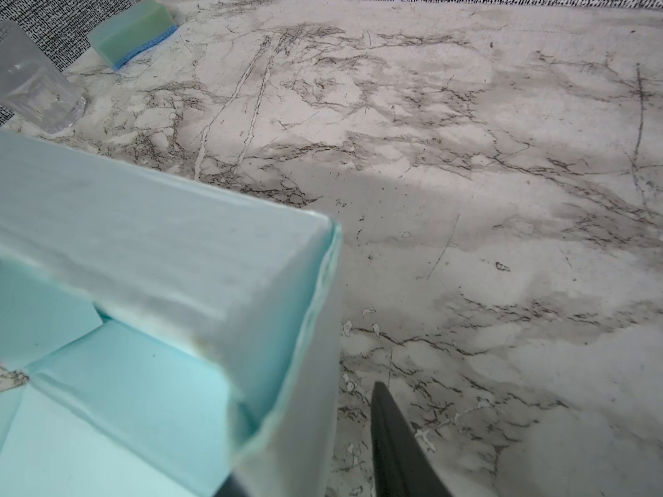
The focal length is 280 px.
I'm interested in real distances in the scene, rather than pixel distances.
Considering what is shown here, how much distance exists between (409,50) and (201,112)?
239 millimetres

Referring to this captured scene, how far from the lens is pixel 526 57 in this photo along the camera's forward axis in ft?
0.821

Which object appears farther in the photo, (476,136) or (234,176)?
(234,176)

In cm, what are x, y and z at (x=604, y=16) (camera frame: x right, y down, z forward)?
(25.6, -20.3, 25.1)

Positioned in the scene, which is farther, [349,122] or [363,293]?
[349,122]

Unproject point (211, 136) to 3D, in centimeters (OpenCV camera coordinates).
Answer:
(-12.7, -11.2, 29.7)

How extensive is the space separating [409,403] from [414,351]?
2.7cm

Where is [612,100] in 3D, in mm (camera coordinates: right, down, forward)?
(221, -109, 213)

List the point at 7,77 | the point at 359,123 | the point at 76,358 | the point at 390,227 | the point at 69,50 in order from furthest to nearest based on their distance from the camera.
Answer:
the point at 69,50
the point at 7,77
the point at 359,123
the point at 390,227
the point at 76,358

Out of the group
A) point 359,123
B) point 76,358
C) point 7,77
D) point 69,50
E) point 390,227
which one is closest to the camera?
point 76,358

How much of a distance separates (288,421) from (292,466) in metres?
0.011

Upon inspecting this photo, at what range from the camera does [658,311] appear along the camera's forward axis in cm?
15.4

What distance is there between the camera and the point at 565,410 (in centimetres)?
14.6

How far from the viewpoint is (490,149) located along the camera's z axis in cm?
21.9

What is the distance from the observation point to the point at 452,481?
145 millimetres

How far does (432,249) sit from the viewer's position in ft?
0.643

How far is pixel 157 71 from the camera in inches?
14.86

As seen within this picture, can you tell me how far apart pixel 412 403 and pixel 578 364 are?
9.2cm

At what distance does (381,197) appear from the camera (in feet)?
0.729

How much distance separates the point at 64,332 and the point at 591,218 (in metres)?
0.316

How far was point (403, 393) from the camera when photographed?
0.541ft

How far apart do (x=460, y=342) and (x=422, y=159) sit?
0.136 metres

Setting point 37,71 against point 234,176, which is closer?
point 234,176
